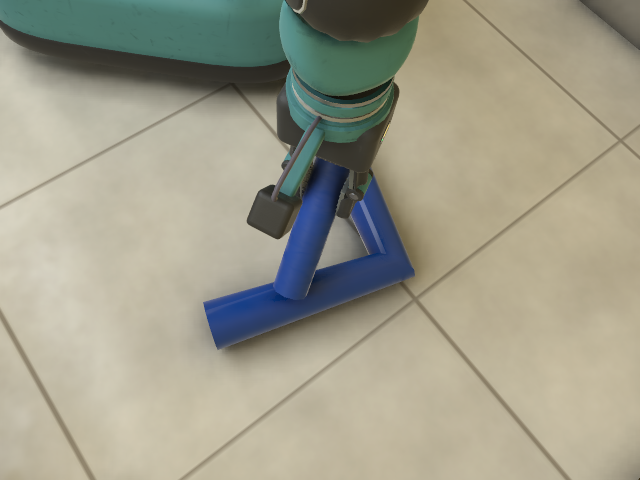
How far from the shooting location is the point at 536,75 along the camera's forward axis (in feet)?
2.341

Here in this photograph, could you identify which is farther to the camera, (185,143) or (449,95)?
(449,95)

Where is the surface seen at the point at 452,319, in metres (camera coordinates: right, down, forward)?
(0.144, 0.086, 0.569)

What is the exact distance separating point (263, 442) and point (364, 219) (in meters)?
0.248

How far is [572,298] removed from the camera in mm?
587

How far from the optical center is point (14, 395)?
510mm

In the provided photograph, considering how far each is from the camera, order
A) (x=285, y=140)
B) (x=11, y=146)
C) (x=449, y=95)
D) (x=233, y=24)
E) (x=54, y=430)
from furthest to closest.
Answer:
(x=449, y=95) > (x=11, y=146) > (x=233, y=24) > (x=54, y=430) > (x=285, y=140)

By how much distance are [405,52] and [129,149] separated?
432mm

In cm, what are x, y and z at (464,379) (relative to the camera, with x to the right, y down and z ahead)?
(15.0, 14.5, 54.4)

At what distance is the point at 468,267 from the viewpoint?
594 mm

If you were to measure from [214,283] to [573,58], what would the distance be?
579 millimetres

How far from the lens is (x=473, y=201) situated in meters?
0.629

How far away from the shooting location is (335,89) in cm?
29.1

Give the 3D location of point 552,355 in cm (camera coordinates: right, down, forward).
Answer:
(24.9, 12.4, 56.0)

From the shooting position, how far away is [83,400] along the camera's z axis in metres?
0.512

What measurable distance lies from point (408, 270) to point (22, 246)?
16.44 inches

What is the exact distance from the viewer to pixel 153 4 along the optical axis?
0.548 m

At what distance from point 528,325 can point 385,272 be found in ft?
0.574

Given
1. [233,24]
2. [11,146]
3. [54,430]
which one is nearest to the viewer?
[54,430]

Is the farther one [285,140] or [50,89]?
[50,89]

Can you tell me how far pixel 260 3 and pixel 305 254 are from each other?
0.277 m

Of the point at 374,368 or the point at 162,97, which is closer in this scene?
the point at 374,368

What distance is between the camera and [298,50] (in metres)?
0.271
